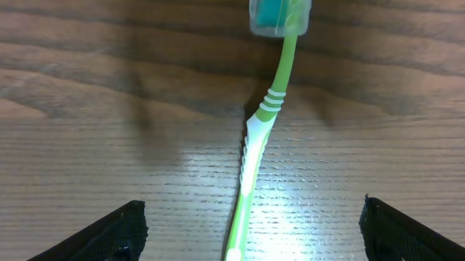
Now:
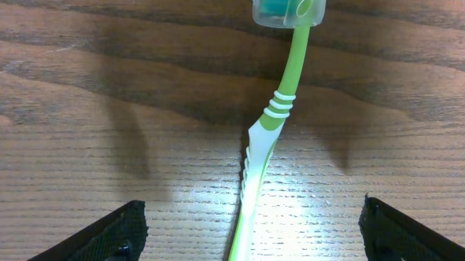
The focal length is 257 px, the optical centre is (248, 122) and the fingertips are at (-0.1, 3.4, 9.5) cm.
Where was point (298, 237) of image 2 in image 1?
[290, 217]
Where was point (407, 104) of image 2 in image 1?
[382, 100]
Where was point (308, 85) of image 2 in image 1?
[296, 84]
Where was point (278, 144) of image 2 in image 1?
[271, 134]
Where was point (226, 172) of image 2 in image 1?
[228, 159]
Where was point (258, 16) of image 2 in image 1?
[254, 27]
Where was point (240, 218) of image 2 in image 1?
[240, 200]
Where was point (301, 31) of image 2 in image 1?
[290, 40]
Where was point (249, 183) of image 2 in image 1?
[247, 169]
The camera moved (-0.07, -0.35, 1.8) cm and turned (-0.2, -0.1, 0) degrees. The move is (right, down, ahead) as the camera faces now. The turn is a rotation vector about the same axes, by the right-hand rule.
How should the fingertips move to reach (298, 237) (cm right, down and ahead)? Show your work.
Same point in image 1: (290, 217)
Lens distortion: small
Without the rotation = (290, 217) rotated by (0.2, 0.1, 0) degrees = (290, 216)
Parallax in y = 216 − 237 = -21 px
Pixels from centre = 216 − 122 = 94 px
Depth = (focal length × move down − pixels from centre × move ahead) / parallax = (257 × (-0.35) − 94 × 1.8) / (-21) = (-89.95 − 169.2) / (-21) = -259.15 / (-21) = 12.3 cm
Right of the camera = (x − centre x) × depth / focal length = (298 − 248) × 12.3 / 257 = 2.4 cm
Down from the camera = (y − centre y) × depth / focal length = (237 − 122) × 12.3 / 257 = 5.5 cm
From the fingertips = (right, down, depth) − fingertips = (2.4, 5.5, 12.3) − (-0.1, 3.4, 9.5) = (2.5, 2.1, 2.8) cm
Between the fingers? no
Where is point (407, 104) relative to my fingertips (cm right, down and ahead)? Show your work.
Same point in image 1: (382, 100)
Lens distortion: small
Without the rotation = (382, 100) rotated by (0.2, 0.1, 0) degrees = (383, 99)
Parallax in x = 383 − 407 = -24 px
Pixels from centre = 383 − 248 = 135 px
Depth = (focal length × move right − pixels from centre × move ahead) / parallax = (257 × (-0.07) − 135 × 1.8) / (-24) = (-17.99 − 243) / (-24) = -260.99 / (-24) = 10.9 cm
Right of the camera ≈ 6.9 cm
Down from the camera ≈ -0.8 cm
From the fingertips = (right, down, depth) − fingertips = (6.9, -0.8, 10.9) − (-0.1, 3.4, 9.5) = (7.0, -4.2, 1.4) cm
Between the fingers? no
